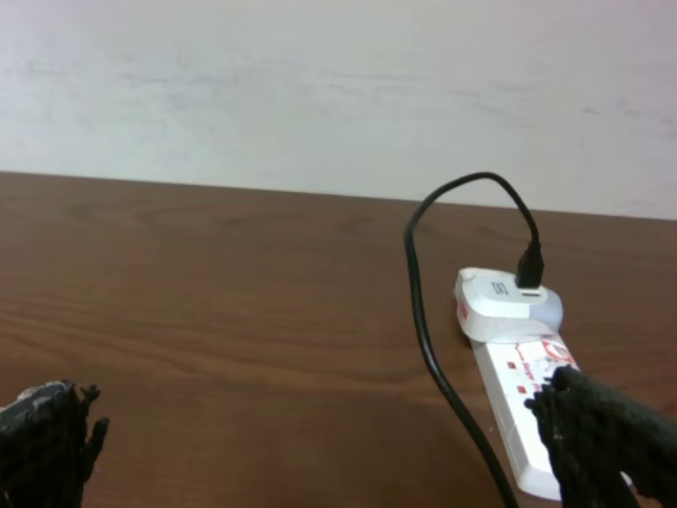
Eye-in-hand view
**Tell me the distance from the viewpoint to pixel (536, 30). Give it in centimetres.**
52.3 centimetres

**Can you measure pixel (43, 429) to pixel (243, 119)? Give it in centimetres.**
55.0 centimetres

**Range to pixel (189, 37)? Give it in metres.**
0.532 metres

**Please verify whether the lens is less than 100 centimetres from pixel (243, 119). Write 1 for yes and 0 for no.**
1

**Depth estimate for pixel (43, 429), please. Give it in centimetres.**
7.4 centimetres

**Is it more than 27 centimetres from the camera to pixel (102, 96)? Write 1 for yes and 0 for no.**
1

